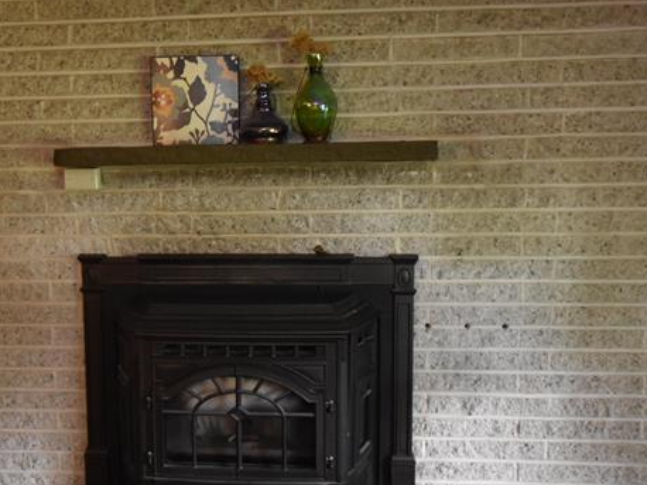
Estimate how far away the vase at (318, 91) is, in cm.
200.5
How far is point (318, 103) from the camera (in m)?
1.94
